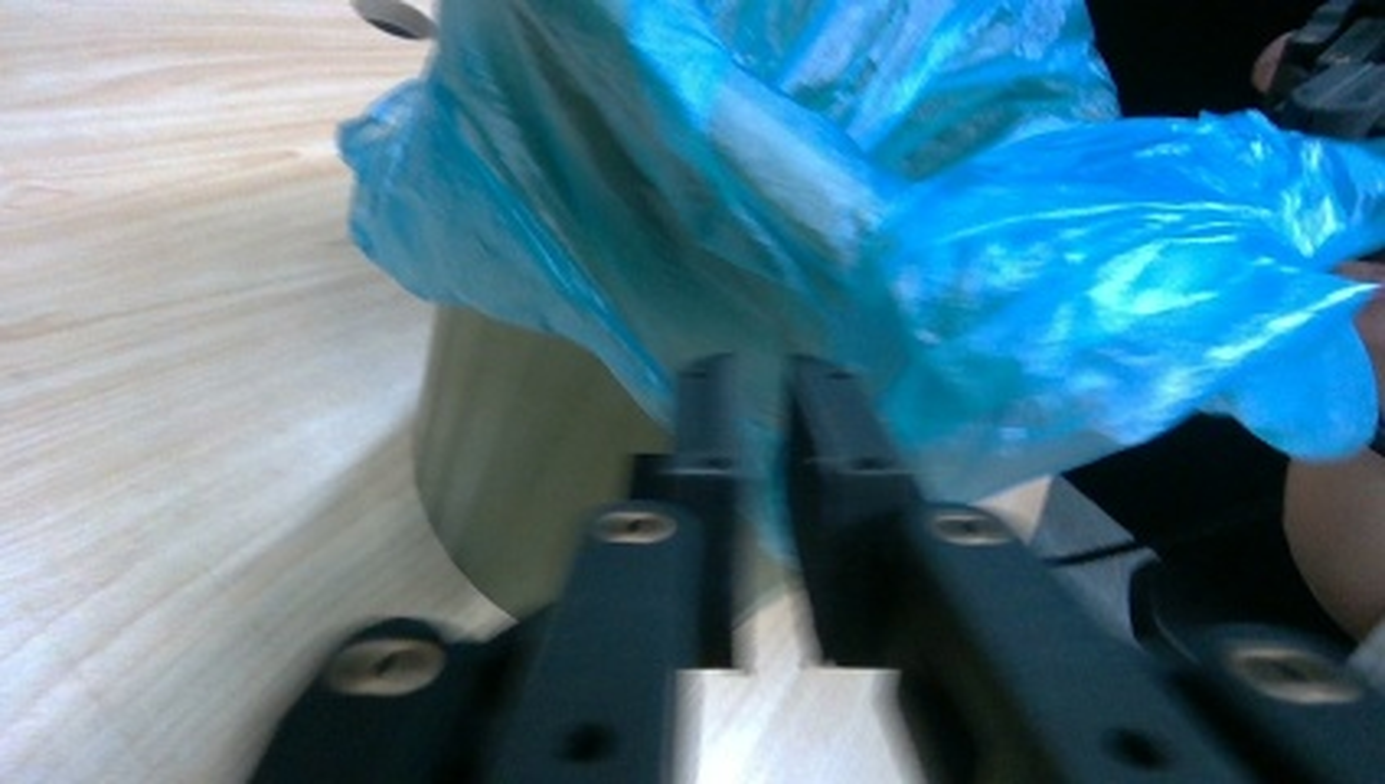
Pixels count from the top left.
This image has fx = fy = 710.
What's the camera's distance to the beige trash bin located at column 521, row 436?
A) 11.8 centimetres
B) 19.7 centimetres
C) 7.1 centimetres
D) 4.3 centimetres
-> B
